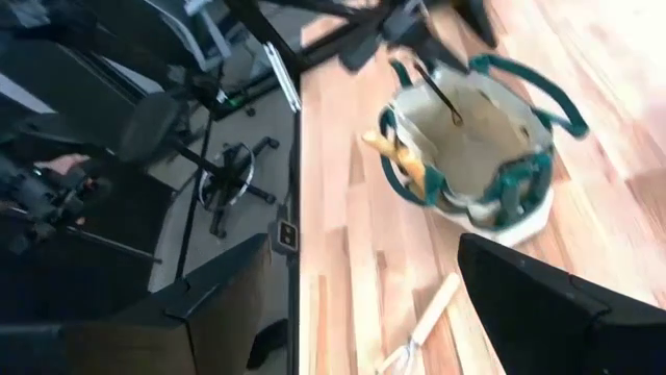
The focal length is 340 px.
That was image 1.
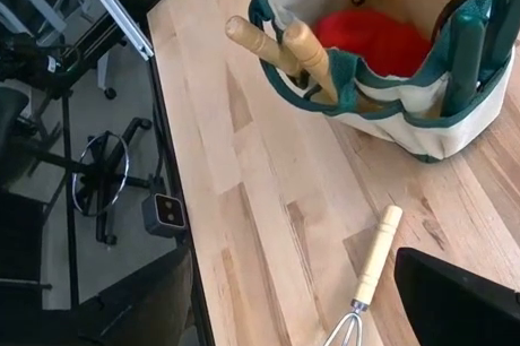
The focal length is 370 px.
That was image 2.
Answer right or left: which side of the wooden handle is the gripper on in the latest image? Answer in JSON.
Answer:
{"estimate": "left"}
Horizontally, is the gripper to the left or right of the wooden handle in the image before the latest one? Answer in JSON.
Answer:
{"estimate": "left"}
